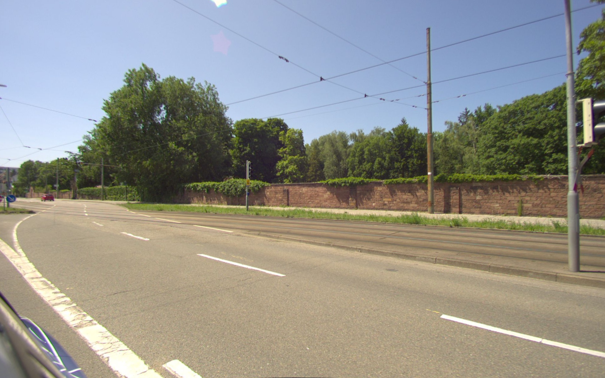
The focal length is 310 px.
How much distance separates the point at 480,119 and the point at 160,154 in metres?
70.8

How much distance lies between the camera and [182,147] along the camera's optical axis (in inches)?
1689

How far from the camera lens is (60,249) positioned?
8.46 metres

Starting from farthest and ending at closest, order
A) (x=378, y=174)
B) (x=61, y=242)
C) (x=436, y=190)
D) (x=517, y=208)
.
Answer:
(x=378, y=174)
(x=436, y=190)
(x=517, y=208)
(x=61, y=242)

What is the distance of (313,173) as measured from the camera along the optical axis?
7930 cm

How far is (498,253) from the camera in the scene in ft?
24.6

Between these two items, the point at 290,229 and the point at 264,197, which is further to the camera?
the point at 264,197

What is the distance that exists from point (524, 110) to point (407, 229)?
4721 centimetres

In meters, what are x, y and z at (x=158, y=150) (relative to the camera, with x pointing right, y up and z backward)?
(-17.95, 4.72, -40.63)

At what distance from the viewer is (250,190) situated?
2966 centimetres

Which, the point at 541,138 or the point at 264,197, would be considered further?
the point at 541,138

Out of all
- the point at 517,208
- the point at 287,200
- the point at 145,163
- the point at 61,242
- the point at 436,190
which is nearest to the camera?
the point at 61,242

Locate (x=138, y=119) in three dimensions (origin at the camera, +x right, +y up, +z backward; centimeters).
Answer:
(-2061, 860, -4068)

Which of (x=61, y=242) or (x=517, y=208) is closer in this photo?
(x=61, y=242)

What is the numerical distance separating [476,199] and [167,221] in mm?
17114

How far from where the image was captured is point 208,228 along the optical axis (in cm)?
1351

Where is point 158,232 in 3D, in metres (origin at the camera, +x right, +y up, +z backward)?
(-5.44, -1.68, -12.22)

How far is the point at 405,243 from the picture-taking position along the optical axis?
29.7 ft

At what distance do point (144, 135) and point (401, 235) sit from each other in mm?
42188

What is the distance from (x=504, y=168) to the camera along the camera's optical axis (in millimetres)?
47828

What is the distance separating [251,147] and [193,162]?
4062 cm

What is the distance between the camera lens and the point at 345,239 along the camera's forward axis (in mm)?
9864

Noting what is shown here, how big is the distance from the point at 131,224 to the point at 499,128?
53.8 m
